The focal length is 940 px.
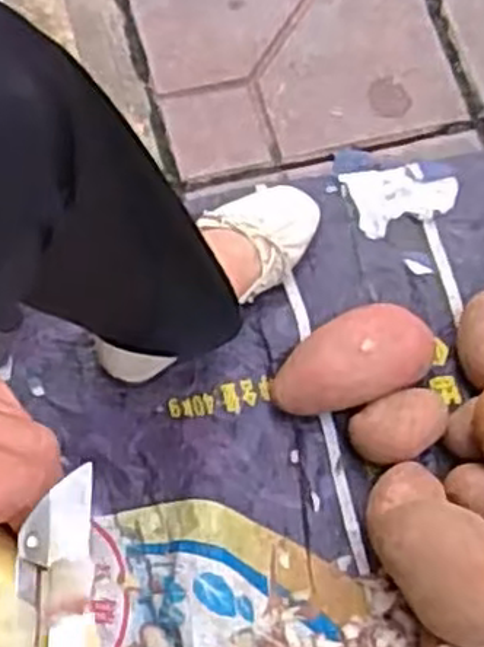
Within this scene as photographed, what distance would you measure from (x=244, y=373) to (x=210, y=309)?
13.1 centimetres

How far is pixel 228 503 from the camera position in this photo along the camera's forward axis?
78.0 centimetres

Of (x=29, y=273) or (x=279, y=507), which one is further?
(x=279, y=507)

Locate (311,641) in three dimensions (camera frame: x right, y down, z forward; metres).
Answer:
(0.057, 0.258, 0.736)

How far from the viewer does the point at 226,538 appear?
75.6 cm

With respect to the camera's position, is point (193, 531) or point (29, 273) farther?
point (193, 531)

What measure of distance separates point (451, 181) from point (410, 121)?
8.2cm

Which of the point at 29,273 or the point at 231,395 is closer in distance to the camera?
the point at 29,273

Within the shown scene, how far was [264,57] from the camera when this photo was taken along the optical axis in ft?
3.245

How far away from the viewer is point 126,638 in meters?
0.729

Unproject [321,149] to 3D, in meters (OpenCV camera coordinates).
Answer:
(0.075, -0.162, 0.949)

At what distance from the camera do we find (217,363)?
0.842m

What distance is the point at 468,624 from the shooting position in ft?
2.154

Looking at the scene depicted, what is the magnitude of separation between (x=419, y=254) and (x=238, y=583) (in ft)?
1.152

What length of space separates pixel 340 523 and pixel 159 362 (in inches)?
8.23

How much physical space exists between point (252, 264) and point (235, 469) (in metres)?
0.180

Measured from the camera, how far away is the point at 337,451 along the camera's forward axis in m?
0.807

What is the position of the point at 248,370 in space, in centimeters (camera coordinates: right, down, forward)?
(0.6, 4.3, 83.9)

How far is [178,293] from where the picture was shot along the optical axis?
688mm

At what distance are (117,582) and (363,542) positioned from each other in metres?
0.209

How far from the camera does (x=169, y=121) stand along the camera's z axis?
0.955 metres
